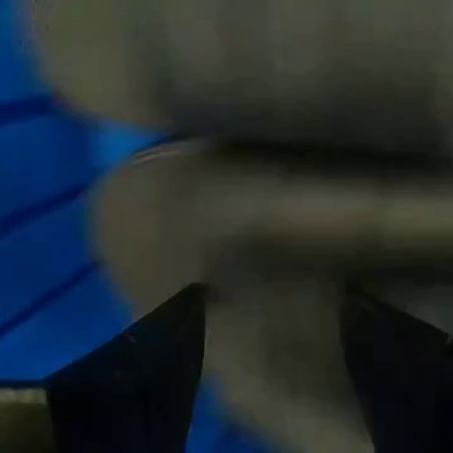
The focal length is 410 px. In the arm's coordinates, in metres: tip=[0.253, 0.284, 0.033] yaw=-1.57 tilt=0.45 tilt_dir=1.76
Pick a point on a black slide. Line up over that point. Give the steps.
Black slide: pixel (273, 365)
Spot straight below the gripper: (281, 291)
Error right in the image ≈ -0.001 m
Error up in the image ≈ -0.026 m
Image right, in the arm's axes = (cos(yaw), sin(yaw)) = (cos(-1.57), sin(-1.57)) = (0.001, -1.000)
Image up, in the arm's axes = (-sin(yaw), cos(yaw)) = (1.000, 0.001)
Move = error right * image right + error up * image up = -0.001 * (0.001, -1.000) + (-0.026) * (1.000, 0.001) = (-0.026, 0.001) m
Target = tip + move = (0.253, 0.284) + (-0.026, 0.001) = (0.227, 0.285) m
Distance to move = sqrt((-0.026)^2 + 0.001^2) = 0.026 m
Already lined up (within 0.02 m)? 0.026 >= 0.02, so no
